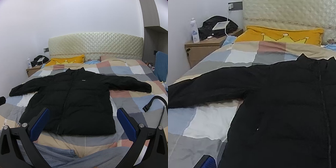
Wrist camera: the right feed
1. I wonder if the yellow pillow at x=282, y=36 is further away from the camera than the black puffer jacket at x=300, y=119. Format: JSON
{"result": true}
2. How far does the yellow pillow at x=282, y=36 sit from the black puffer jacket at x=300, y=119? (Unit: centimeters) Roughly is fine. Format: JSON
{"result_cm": 82}
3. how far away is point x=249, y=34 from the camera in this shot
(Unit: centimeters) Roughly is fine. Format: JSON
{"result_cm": 125}
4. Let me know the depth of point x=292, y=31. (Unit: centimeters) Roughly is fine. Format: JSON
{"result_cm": 121}
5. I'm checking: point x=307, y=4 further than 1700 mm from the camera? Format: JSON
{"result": false}
